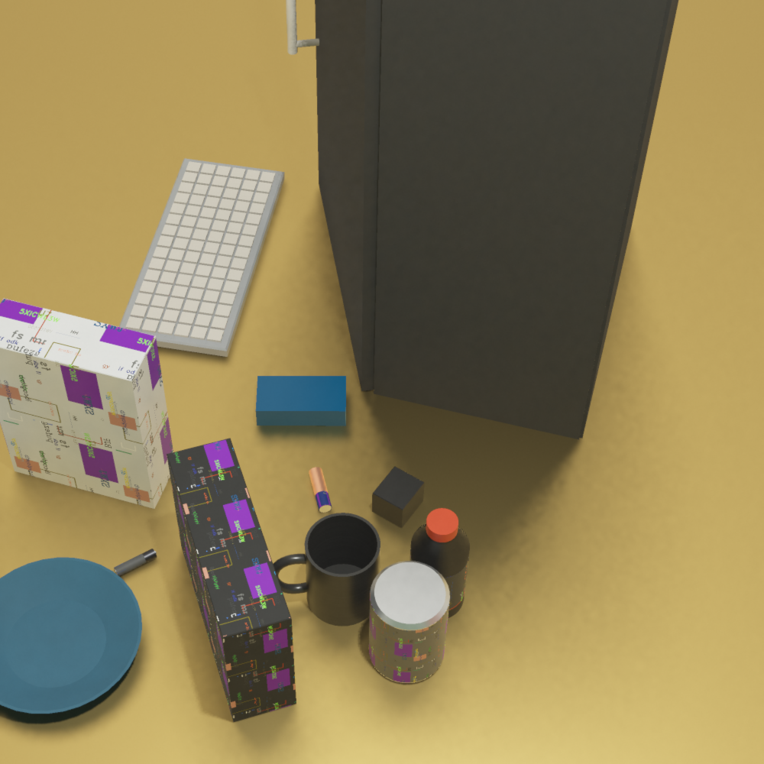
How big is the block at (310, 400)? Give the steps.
True size ≈ 9.7 cm
Endpoints: (256, 400), (345, 400)
Size in the image = 345 − 256 = 89 px
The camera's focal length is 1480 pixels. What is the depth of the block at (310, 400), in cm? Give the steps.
Depth = focal length × true size ÷ size in the image = 1480 × 9.7 ÷ 89 = 161.3 cm
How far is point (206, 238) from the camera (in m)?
1.785
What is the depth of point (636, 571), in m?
1.516
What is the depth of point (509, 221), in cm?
140.0
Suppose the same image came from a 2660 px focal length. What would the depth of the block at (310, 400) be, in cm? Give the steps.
Depth = focal length × true size ÷ size in the image = 2660 × 9.7 ÷ 89 = 289.9 cm
